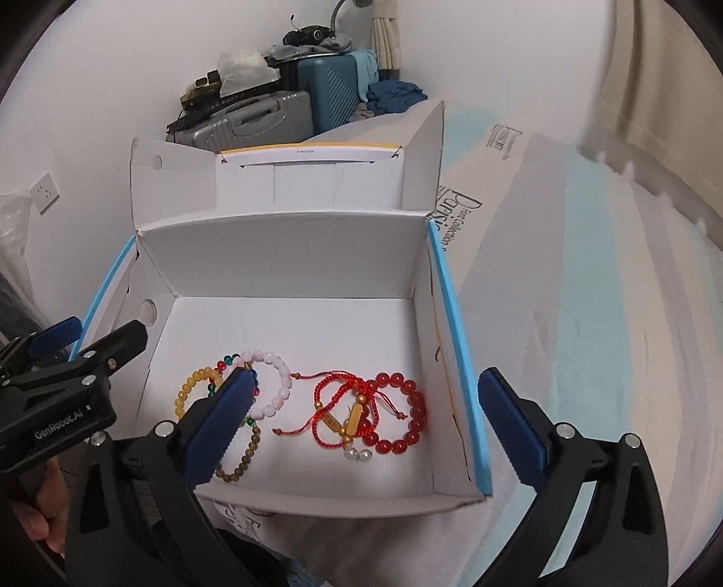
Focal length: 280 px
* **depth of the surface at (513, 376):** 26.5 cm.
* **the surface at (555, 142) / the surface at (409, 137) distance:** 60.4 cm.
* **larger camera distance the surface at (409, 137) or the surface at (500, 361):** The surface at (409, 137).
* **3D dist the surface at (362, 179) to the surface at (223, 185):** 25.9 cm.
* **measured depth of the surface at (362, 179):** 44.7 cm.
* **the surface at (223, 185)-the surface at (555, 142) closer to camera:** The surface at (223, 185).
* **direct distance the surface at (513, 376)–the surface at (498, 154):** 70.1 cm.
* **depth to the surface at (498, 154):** 69.2 cm.
